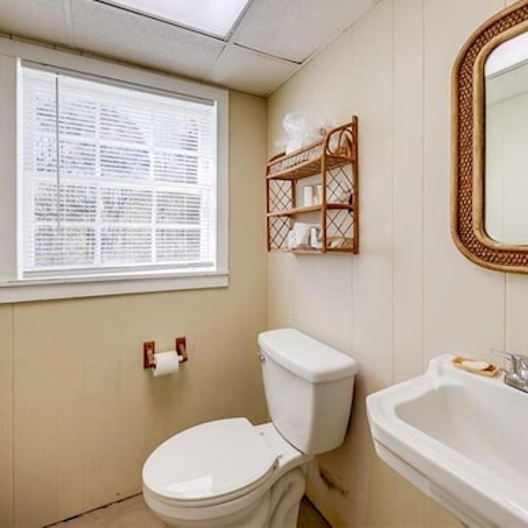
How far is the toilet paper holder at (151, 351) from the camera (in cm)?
155.6
